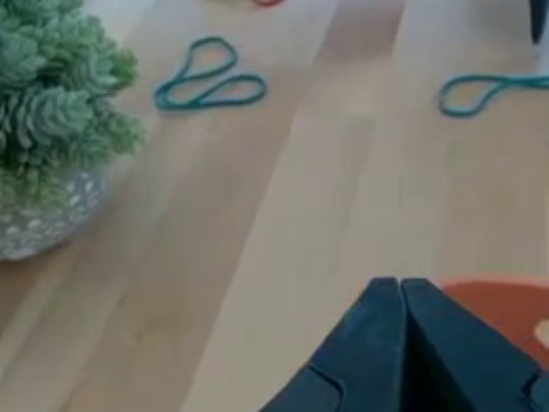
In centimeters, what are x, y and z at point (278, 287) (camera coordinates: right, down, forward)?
(0.2, 3.7, 31.5)

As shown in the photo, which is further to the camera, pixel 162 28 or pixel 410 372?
pixel 162 28

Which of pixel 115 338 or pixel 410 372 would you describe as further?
pixel 115 338

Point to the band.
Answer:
[520,81]

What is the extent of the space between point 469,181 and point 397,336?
0.925ft

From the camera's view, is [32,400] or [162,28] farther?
[162,28]

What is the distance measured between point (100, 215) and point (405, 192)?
0.521 feet

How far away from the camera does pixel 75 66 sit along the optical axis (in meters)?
0.288

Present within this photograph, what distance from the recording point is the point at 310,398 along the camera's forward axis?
68 millimetres

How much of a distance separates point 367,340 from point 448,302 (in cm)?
1.9

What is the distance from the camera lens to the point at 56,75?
0.939 ft

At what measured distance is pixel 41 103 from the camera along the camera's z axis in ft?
0.878

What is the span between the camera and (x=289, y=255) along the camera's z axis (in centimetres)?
32.8

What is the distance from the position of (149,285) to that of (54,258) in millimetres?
56

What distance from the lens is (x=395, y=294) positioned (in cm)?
9.8

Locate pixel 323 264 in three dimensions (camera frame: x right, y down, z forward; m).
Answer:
(0.023, 0.027, 0.321)

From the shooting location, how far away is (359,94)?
0.413 metres

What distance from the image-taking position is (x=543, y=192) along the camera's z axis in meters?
0.338
